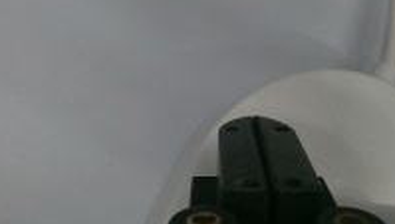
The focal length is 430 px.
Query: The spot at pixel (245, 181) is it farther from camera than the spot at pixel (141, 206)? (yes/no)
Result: No.
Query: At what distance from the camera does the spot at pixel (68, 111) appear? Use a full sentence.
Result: As far as I can tell, the spot at pixel (68, 111) is 0.145 m from the camera.
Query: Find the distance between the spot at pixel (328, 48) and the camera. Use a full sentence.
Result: Looking through the camera, the spot at pixel (328, 48) is about 0.164 m away.
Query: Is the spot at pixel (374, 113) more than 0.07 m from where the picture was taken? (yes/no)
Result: Yes.
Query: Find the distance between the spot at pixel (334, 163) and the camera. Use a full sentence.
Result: Measured from the camera, the spot at pixel (334, 163) is 0.131 m away.
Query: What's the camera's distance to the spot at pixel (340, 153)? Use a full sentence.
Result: The spot at pixel (340, 153) is at a depth of 0.132 m.
